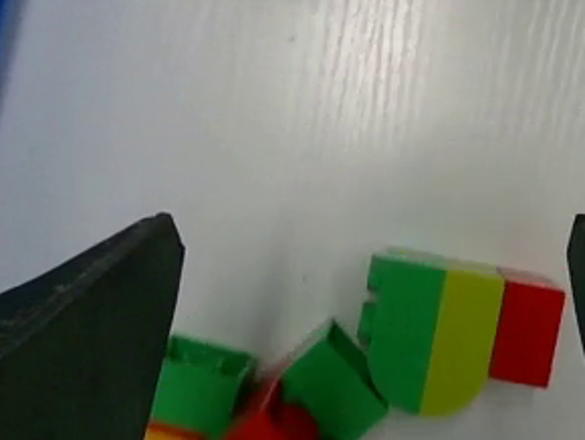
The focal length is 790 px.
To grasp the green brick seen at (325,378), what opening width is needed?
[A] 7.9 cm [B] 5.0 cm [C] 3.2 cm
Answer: [C]
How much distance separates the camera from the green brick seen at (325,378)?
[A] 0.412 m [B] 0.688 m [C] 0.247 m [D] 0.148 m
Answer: [C]
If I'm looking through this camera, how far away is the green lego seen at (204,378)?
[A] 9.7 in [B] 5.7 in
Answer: [A]
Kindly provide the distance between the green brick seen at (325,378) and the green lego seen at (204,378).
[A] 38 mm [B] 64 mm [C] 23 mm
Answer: [A]
